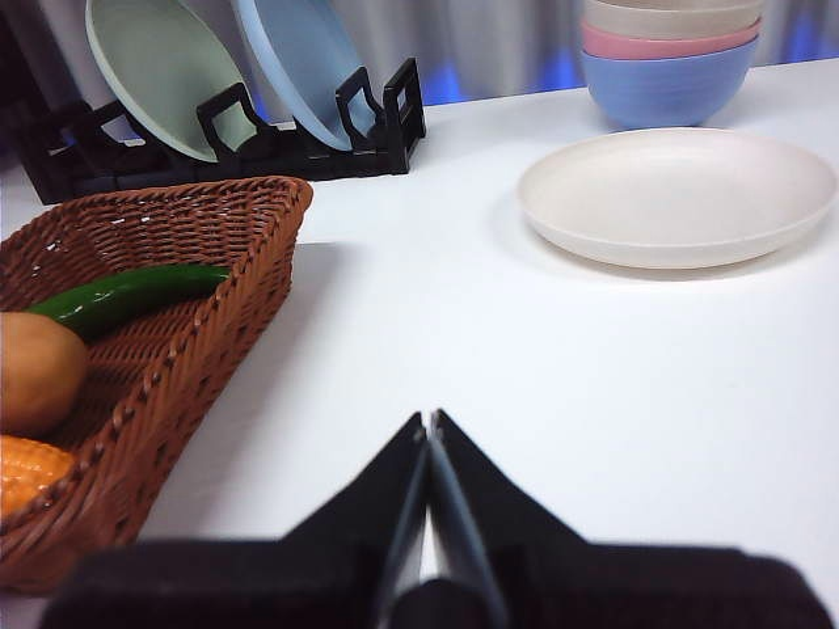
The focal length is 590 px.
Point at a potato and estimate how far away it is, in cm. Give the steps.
Position in the image: (45, 357)
Opposite edges: (43, 316), (43, 433)
Size in pixels = 433 - 316 = 117 px
Physical size ≈ 5.6 cm
Distance from the camera = focal length × physical size / size in pixels = 590 × 5.6 / 117 = 28.2 cm
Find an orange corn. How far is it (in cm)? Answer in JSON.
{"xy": [33, 465], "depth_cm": 23.8}
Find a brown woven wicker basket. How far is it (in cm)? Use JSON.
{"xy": [159, 372], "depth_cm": 24.1}
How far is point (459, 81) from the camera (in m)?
0.779
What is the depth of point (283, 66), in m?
0.549
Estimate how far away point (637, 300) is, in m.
0.344
